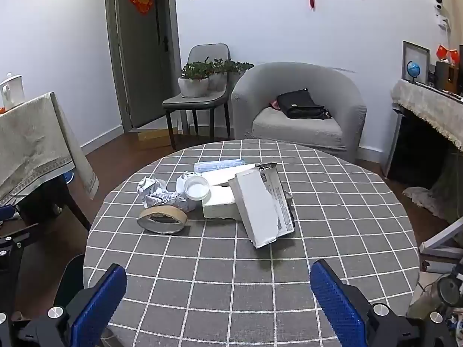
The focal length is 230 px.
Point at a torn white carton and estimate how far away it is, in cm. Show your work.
Pixel: (258, 190)
Edge pixels: (251, 169), (275, 239)
Apparent size = √((275 - 251)² + (239 - 169)²) = 74 px
Real size ≈ 7.2 cm
Depth = focal length × real size / apparent size = 230 × 7.2 / 74 = 22.4 cm
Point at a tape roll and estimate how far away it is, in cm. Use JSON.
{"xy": [165, 219], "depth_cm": 28.3}
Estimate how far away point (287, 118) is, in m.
1.186
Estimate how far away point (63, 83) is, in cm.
153.3
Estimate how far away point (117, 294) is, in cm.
9.2
